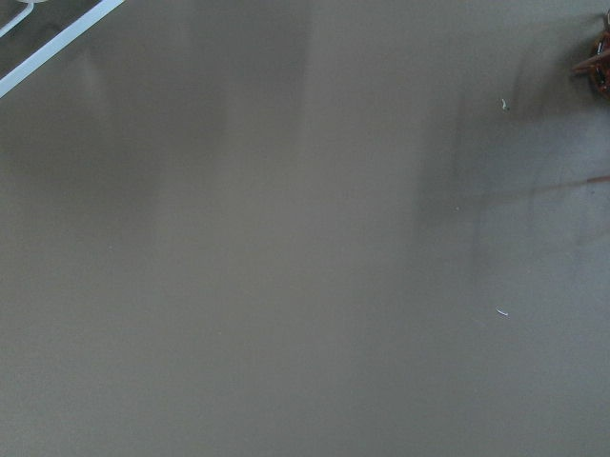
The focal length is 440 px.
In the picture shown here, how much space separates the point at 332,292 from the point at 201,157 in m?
0.138

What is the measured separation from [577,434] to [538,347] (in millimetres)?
81

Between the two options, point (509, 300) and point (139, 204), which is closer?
point (139, 204)

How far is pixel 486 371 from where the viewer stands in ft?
1.138

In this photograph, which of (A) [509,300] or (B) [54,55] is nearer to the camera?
(B) [54,55]

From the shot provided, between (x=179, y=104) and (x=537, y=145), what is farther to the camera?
(x=537, y=145)

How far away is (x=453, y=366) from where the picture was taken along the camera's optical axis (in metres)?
0.344

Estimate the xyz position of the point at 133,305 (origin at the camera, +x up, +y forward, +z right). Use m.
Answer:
(-0.053, 0.315, -0.122)

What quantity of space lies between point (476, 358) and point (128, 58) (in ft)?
1.120

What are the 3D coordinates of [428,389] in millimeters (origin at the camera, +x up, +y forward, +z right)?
(-123, 342, 95)

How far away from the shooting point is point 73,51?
12.11 inches

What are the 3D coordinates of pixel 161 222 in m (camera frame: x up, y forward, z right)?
(0.006, 0.316, -0.103)

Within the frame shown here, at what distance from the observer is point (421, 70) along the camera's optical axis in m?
0.336

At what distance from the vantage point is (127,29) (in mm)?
311

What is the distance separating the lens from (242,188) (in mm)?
322

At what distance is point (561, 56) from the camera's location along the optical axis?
1.144 feet

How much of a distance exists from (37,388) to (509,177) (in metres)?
0.380

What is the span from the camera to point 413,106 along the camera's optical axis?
1.102 ft

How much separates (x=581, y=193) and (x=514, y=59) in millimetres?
119

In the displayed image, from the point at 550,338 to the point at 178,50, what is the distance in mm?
359

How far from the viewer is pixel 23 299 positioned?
0.307m
